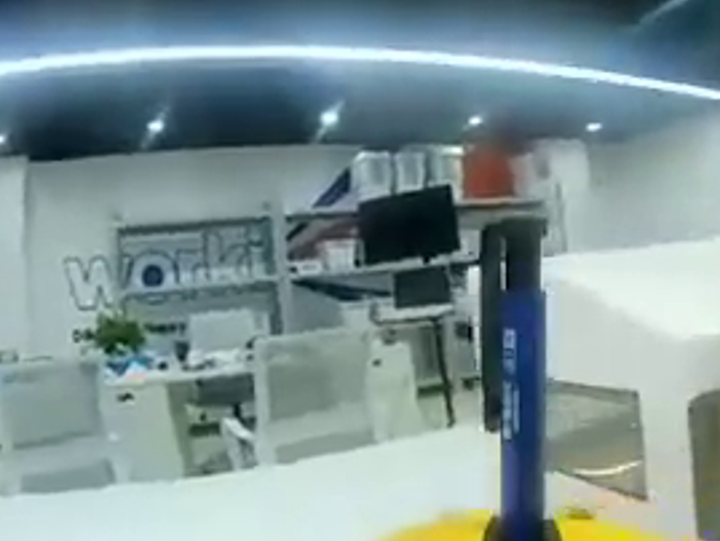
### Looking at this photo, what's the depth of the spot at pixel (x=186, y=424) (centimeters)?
282.7 centimeters

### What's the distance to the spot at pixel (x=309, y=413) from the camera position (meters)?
1.940 meters

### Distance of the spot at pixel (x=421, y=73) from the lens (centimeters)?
446.1 centimeters

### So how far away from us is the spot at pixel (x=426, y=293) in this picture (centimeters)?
317.2 centimeters

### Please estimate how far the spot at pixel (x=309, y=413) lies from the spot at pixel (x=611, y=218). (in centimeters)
503.3 centimeters

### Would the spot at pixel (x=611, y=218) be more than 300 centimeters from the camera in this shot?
yes

